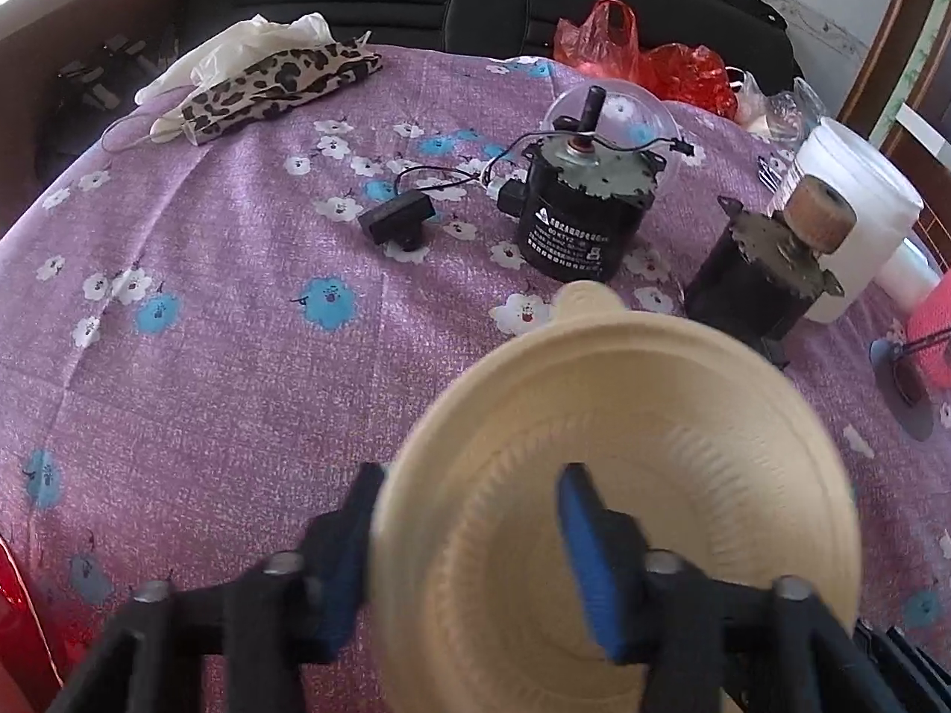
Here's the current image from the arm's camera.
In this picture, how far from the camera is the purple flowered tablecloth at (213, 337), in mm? 174 mm
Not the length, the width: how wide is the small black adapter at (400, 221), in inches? 1.3 in
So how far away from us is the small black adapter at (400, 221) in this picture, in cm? 20.8 cm
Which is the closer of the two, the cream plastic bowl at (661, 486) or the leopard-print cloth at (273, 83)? the cream plastic bowl
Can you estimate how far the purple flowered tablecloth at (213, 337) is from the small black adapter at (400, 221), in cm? 10.0 cm
